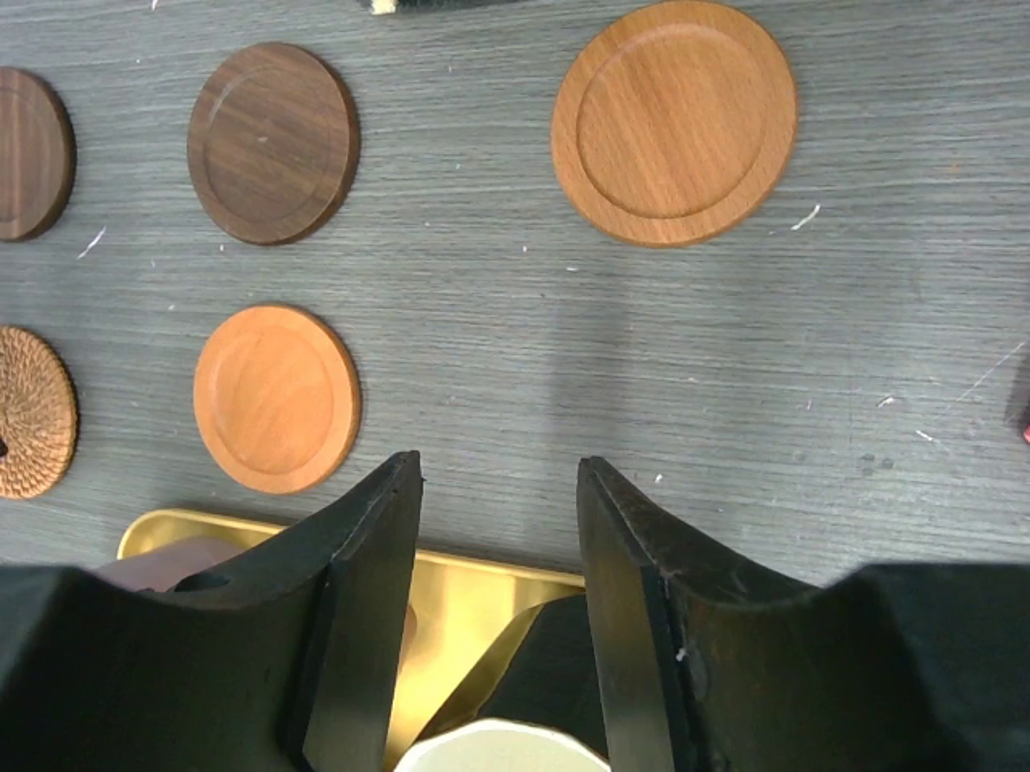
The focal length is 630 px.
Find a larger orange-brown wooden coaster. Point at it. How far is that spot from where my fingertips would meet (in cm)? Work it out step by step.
Where the fingertips would meet: pixel (497, 469), depth ≈ 14.9 cm
Larger orange-brown wooden coaster: pixel (671, 121), depth ≈ 23.4 cm
Forward = object depth - fingertip depth = 23.4 - 14.9 = 8.5 cm
Right of the fingertips ≈ 6.4 cm
Down from the fingertips ≈ -11.9 cm
Straight-line distance = √(forward² + right² + down²) = √(8.5² + 6.4² + (-11.9)²) = 16.0 cm
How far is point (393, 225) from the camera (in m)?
0.277
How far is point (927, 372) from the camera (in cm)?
22.2
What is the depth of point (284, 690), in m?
0.061
